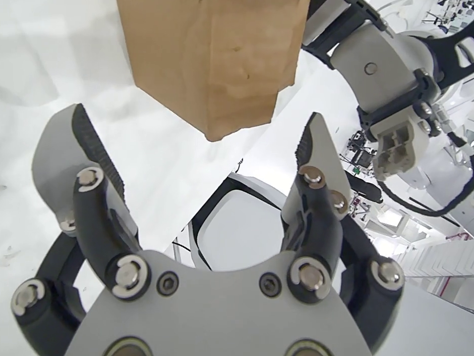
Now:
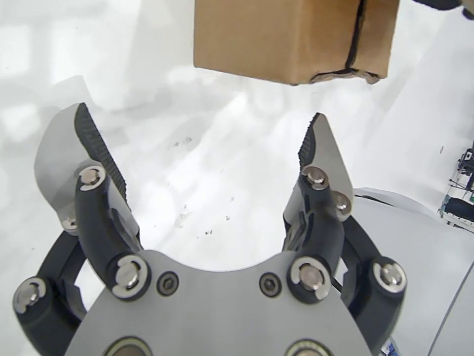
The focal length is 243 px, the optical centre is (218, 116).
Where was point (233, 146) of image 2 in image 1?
hidden
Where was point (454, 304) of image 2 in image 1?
hidden
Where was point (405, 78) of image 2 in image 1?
[291, 93]
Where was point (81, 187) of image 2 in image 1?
on the gripper
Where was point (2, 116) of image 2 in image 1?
out of view
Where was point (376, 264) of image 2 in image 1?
on the gripper
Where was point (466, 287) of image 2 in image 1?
hidden
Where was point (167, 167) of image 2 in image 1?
out of view
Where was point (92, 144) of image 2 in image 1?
on the gripper
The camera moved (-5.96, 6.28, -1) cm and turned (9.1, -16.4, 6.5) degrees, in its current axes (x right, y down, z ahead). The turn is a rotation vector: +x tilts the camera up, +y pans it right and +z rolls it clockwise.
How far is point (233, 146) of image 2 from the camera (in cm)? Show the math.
Same point in image 1: hidden, so can't triangulate
Depth by eye ≈ 19.6 cm
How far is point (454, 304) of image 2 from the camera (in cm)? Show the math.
Same point in image 1: hidden, so can't triangulate
Depth by eye ≈ 27.0 cm
